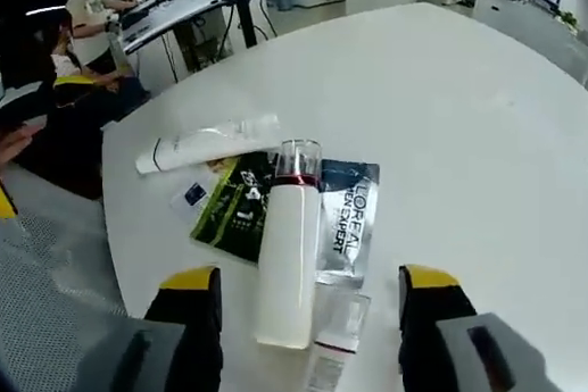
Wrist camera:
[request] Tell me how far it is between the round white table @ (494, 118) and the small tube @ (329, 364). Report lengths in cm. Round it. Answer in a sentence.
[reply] The round white table @ (494, 118) and the small tube @ (329, 364) are 36 centimeters apart.
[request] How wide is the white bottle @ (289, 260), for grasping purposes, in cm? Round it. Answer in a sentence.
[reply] A gripper closing on the white bottle @ (289, 260) needs an opening of about 4 centimeters.
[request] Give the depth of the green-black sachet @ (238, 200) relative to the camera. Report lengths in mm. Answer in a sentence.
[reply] The distance between the lens and the green-black sachet @ (238, 200) is 221 millimeters.
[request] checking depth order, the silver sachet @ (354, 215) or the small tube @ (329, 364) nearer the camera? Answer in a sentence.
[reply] Comparing the silver sachet @ (354, 215) with the small tube @ (329, 364), the nearer to the camera is the small tube.
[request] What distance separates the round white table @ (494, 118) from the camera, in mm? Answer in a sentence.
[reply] The depth of the round white table @ (494, 118) is 270 millimeters.
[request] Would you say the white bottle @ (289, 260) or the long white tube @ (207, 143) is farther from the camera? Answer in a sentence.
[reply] Between the white bottle @ (289, 260) and the long white tube @ (207, 143), the one lying at greater depth is the long white tube.
